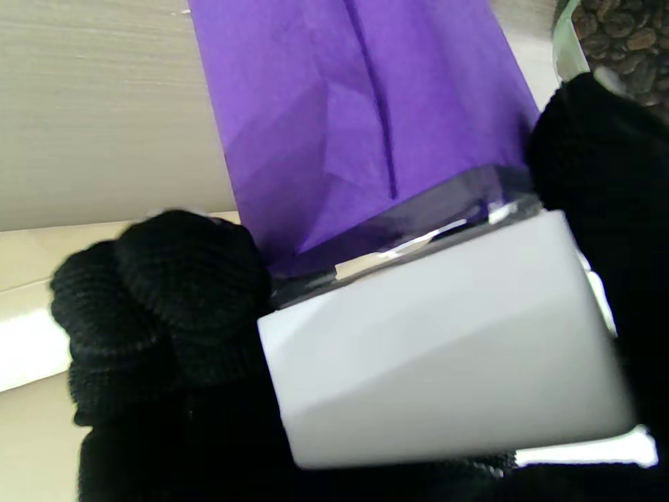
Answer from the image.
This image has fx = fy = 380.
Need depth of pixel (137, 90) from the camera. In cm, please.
Roughly 17.2 centimetres.
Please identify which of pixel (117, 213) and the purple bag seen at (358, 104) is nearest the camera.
The purple bag seen at (358, 104).
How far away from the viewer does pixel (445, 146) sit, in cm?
Roughly 6.7 centimetres.
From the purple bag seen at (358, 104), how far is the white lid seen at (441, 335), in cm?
Roughly 4.6 centimetres.
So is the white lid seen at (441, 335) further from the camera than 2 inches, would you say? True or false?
True.
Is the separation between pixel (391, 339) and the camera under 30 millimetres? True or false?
False.
